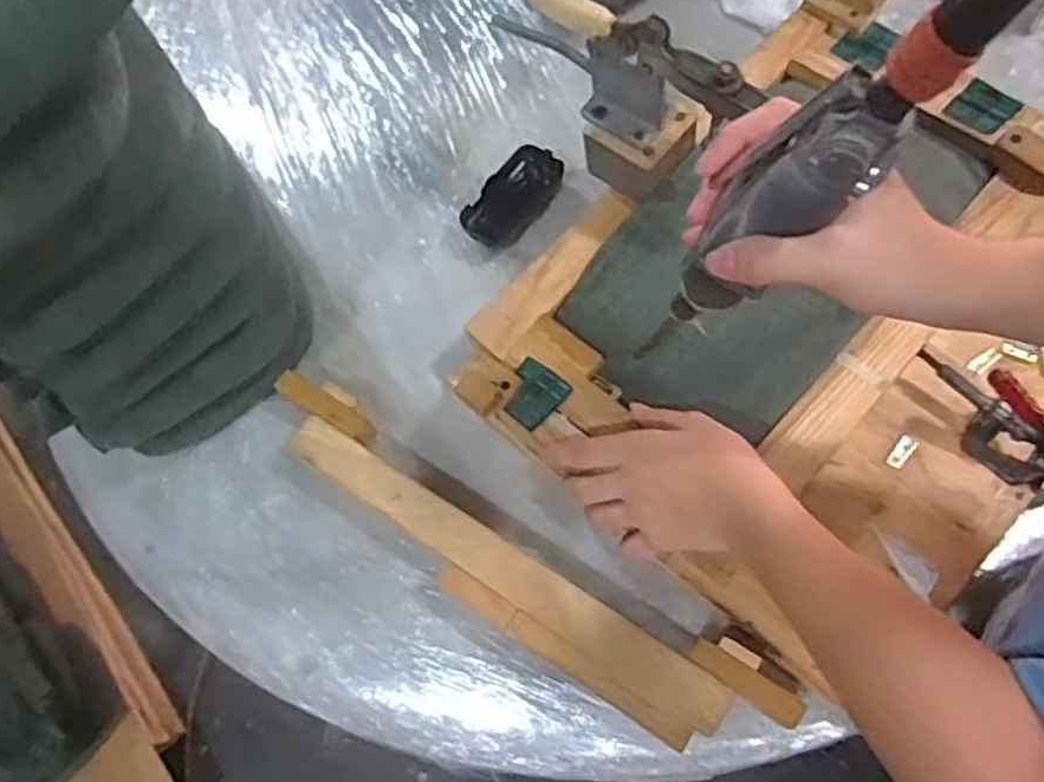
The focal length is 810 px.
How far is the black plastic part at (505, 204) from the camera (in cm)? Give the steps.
Opposite edges: (555, 155), (471, 241)
True span ≈ 11.2 cm
Apparent span = √((555 − 471)² + (241 − 155)²) = 120 px
Depth = focal length × true span / apparent span = 810 × 11.2 / 120 = 75.6 cm
